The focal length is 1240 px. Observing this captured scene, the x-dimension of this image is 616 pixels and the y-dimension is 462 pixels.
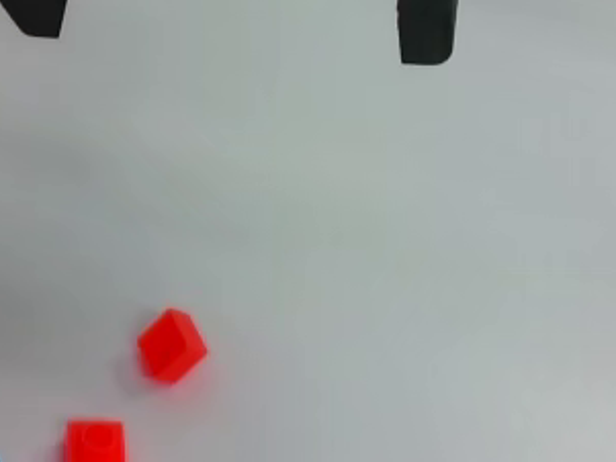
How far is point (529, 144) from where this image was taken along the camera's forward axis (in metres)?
0.496

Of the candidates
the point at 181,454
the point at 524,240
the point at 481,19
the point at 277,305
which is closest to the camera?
the point at 181,454

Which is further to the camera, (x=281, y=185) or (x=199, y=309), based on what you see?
(x=281, y=185)

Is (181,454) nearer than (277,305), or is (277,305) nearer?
(181,454)

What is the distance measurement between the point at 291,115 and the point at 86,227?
4.14 inches

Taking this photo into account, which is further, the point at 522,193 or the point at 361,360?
the point at 522,193

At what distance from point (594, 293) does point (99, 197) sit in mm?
174

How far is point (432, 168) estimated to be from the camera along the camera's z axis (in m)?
0.470

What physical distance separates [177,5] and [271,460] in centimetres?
22.4

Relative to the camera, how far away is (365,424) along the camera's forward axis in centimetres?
37.3

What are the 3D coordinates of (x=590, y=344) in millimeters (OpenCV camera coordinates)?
(93, 38, 421)

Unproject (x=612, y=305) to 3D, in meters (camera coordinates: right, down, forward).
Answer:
(0.104, 0.026, 0.439)

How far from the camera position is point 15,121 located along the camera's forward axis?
43.1 cm

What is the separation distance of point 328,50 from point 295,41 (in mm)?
14

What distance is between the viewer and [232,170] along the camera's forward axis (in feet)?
1.447

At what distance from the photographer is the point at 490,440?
0.380m

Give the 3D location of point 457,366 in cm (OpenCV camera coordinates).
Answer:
(4.7, 4.3, 39.8)

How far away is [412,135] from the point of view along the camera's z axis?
1.581ft

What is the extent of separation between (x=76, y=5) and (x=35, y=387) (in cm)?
19.3

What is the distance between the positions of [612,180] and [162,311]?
0.199 meters

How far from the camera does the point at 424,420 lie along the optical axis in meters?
0.380

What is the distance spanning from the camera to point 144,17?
49.5 centimetres

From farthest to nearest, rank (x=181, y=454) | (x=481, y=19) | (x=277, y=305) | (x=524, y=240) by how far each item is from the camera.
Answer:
(x=481, y=19)
(x=524, y=240)
(x=277, y=305)
(x=181, y=454)
